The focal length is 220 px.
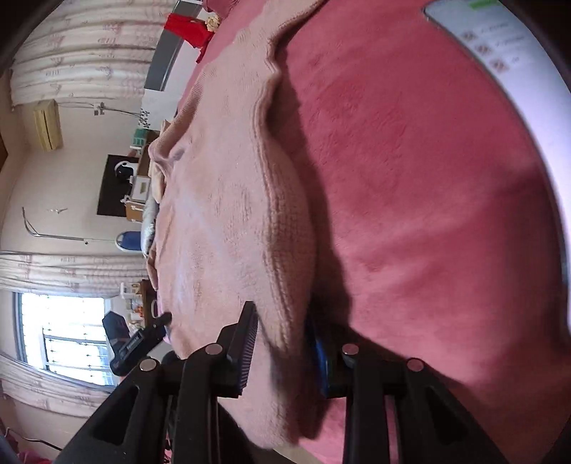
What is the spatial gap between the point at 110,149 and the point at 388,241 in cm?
292.4

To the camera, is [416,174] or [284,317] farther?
[284,317]

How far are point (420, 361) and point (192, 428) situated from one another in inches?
3.32

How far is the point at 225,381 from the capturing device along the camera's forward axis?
0.217ft

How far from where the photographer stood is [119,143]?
184.8cm

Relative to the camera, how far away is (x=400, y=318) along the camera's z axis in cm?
8.0

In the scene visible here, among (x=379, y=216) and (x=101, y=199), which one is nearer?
(x=379, y=216)

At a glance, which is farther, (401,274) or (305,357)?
(305,357)

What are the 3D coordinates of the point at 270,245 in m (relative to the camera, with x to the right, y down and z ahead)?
(-0.005, -0.002, 0.106)

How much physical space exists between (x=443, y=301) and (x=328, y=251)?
60mm

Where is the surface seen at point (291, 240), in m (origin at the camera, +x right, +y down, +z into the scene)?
(0.005, -0.004, 0.108)

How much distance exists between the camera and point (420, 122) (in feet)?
0.215

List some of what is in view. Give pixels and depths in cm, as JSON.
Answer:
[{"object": "cover", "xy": [410, 178], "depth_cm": 7.3}]

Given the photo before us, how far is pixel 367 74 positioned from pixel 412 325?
0.401 feet

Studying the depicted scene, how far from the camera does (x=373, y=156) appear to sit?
0.087 metres

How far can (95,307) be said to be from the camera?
1664mm

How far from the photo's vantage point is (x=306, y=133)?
12.3 centimetres

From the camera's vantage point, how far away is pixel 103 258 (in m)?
1.614
